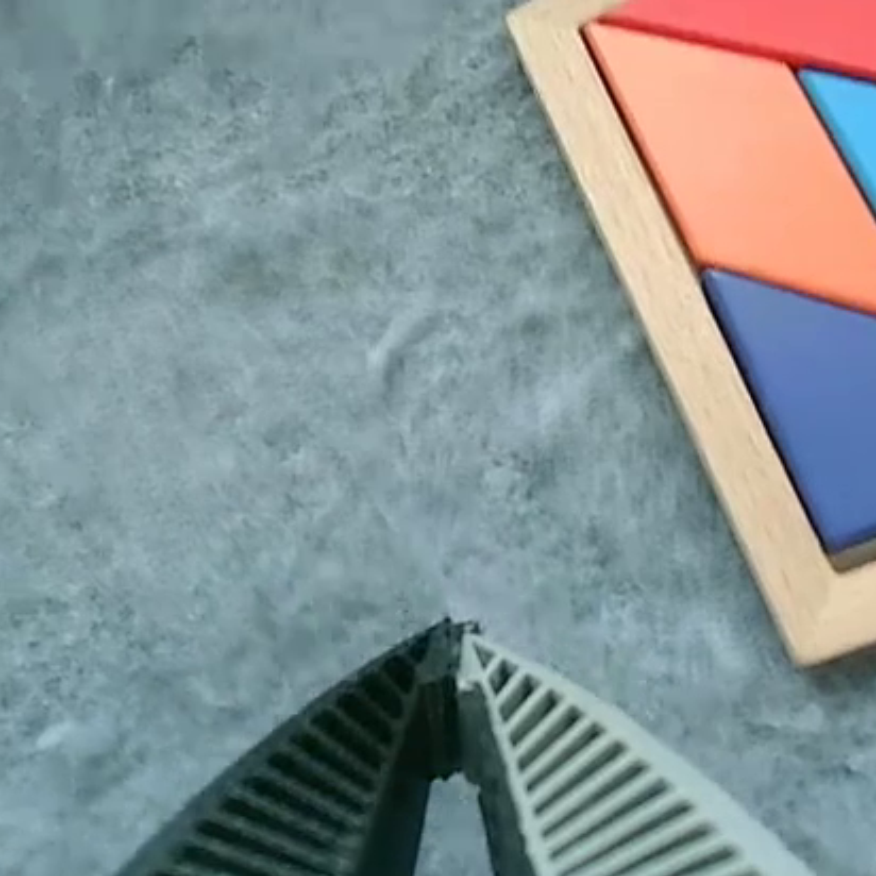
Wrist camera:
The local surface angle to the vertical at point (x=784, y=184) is 89 degrees.
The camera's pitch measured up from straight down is 24 degrees.
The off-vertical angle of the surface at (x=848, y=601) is 89 degrees.
